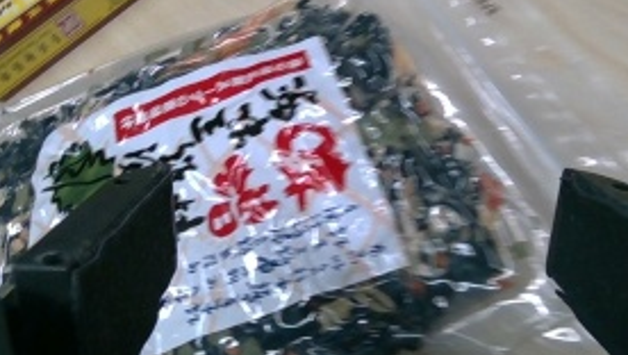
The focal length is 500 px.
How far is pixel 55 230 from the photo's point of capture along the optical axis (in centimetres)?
7.1

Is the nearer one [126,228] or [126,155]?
[126,228]

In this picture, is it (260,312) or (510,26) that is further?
(510,26)

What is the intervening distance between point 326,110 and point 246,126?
2.8 centimetres

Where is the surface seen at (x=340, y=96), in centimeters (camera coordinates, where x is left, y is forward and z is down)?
(-0.9, 16.7, -2.8)

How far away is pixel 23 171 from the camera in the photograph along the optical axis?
0.617 feet

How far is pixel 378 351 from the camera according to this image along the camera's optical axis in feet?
0.42

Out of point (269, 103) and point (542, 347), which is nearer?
point (542, 347)

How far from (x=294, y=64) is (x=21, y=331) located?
135 mm

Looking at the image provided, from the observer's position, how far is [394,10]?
7.70 inches

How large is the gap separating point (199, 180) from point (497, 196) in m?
0.09

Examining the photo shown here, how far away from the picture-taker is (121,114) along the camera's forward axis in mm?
188

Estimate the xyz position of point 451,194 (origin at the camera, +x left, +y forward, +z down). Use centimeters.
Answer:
(-4.1, 14.6, 0.5)

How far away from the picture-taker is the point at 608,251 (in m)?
0.08

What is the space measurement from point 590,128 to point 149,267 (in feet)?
0.47

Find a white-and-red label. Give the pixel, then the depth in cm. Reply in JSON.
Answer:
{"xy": [230, 187], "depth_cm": 15.9}

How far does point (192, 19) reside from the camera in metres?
0.23

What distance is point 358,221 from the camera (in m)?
0.14
